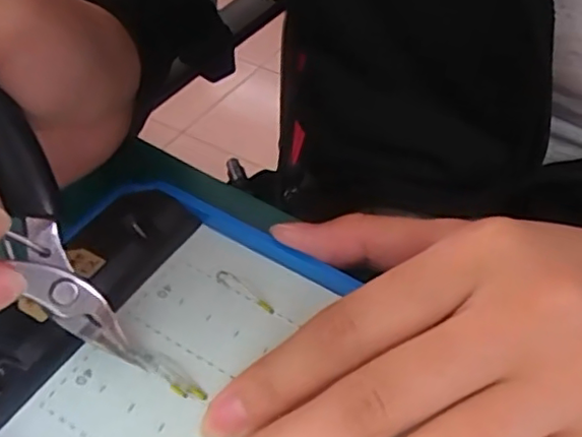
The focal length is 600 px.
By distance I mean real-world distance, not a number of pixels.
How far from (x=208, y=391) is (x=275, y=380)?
2.5 cm

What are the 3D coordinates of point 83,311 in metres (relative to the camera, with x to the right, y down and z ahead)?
(-0.051, 0.023, 0.160)

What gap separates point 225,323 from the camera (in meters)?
0.18

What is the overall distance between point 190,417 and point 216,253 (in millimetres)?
52

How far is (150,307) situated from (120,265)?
0.02 meters

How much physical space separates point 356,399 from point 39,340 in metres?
0.09

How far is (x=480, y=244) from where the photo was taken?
139mm

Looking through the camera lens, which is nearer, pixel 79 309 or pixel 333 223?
pixel 79 309

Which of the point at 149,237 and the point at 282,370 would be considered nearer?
the point at 282,370

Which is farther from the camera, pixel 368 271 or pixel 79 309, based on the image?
pixel 368 271

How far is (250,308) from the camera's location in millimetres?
182

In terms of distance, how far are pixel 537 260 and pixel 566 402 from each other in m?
0.03

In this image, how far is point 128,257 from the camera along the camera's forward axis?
0.19 m

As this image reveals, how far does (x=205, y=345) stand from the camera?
6.95 inches

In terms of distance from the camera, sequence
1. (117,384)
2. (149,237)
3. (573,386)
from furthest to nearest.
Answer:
(149,237), (117,384), (573,386)

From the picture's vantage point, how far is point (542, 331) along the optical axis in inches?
5.02

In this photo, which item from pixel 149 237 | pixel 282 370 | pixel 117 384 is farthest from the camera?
pixel 149 237

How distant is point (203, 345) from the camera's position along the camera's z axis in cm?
17.6

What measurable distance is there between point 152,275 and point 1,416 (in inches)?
2.03

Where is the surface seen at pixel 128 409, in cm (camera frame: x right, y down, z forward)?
(-4.1, 4.9, 16.6)

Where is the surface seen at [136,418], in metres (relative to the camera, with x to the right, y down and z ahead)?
(-0.039, 0.051, 0.164)

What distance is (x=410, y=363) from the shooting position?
0.13 metres

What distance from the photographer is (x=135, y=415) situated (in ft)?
0.54
